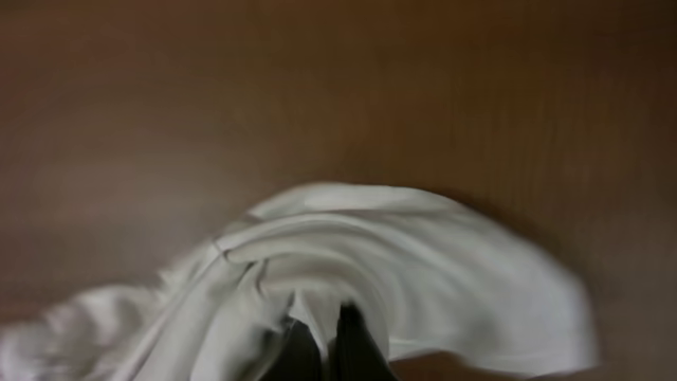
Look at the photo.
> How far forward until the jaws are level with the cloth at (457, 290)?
0.057 meters in the pointing direction.
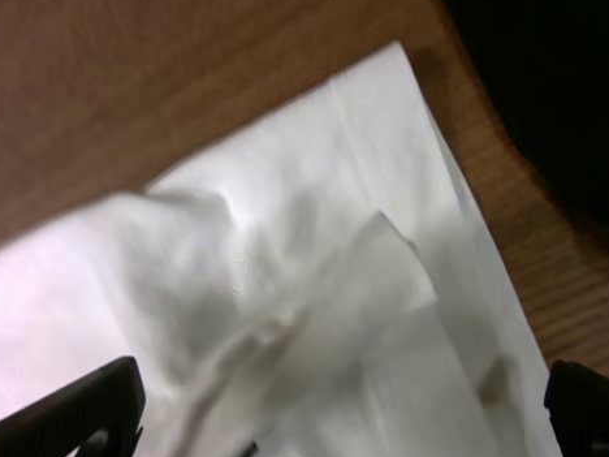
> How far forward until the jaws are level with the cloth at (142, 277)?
0.059 meters in the pointing direction.
